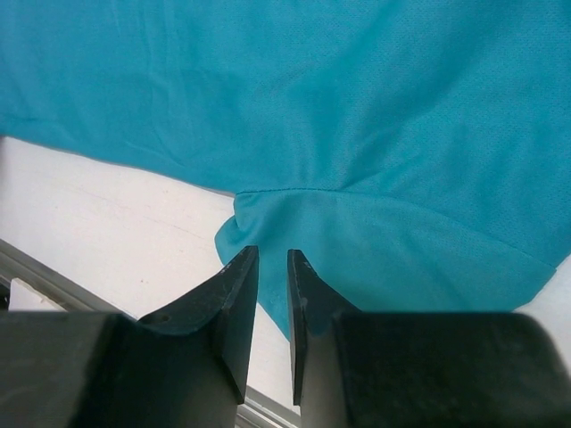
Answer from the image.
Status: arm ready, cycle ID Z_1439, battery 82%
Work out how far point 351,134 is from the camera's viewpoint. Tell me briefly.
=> Somewhere near 20.6 centimeters.
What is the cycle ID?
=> The cycle ID is Z_1439.
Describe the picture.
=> A dark two-fingered gripper is held over a piece of teal cloth, possibly a garment, spread on a white surface with a grey metallic strip along its edge.
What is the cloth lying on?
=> a white surface
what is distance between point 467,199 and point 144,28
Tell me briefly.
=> That's roughly 27.4 centimeters.
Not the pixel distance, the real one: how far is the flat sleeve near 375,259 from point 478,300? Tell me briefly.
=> Straight line: 5.7 centimeters.
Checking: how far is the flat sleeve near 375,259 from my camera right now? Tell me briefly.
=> Depth: 20.4 centimeters.
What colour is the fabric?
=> The fabric is teal blue.
